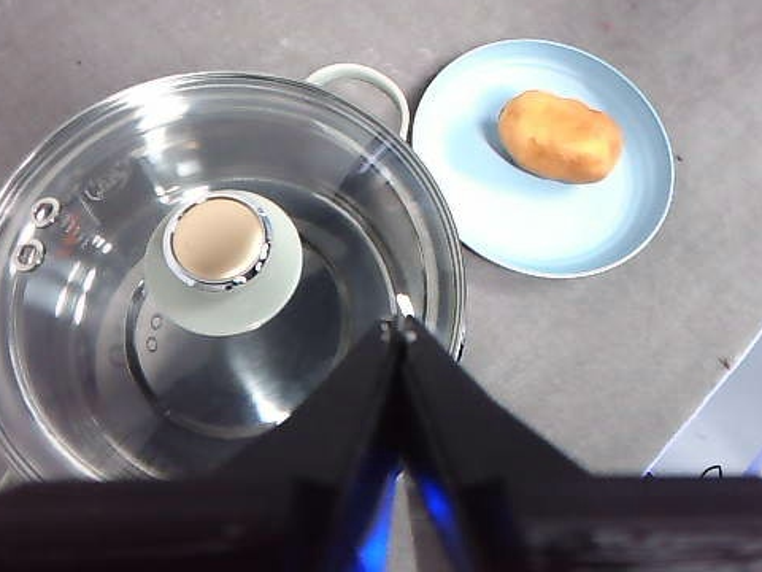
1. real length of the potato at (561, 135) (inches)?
3.6 inches
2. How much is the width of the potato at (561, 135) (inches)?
2.4 inches
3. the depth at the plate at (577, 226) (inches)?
21.2 inches
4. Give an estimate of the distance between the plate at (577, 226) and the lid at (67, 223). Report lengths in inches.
13.6 inches
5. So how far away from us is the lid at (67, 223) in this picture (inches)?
15.0 inches
